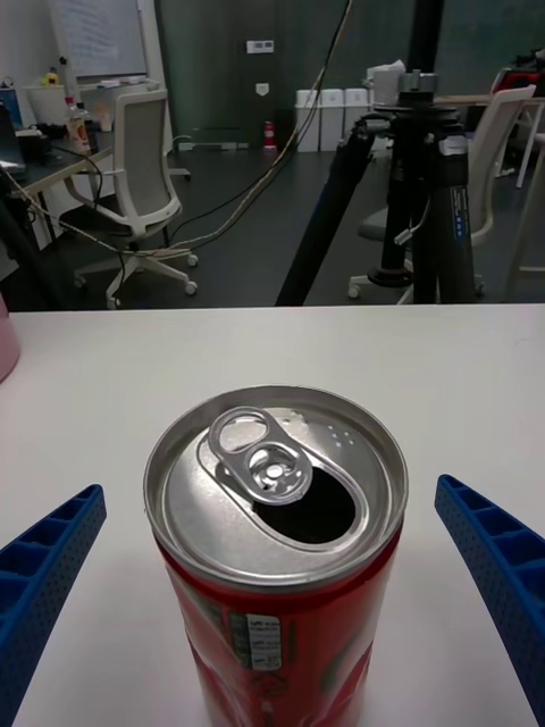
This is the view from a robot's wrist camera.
Q: distance from camera to the spot at (518, 395) in cm?
A: About 26.6 centimetres.
Q: The can at (278, 546) or the spot at (229, 412), farther from camera?
A: The spot at (229, 412).
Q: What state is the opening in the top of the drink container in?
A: Open
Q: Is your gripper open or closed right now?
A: Your gripper is open, with its two fingers spread apart.
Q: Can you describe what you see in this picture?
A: A red drink can stands on a white table between two blue gripper fingers, with a black tripod, office chairs and a desk in the room behind.
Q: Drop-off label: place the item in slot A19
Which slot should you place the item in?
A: Slot A19
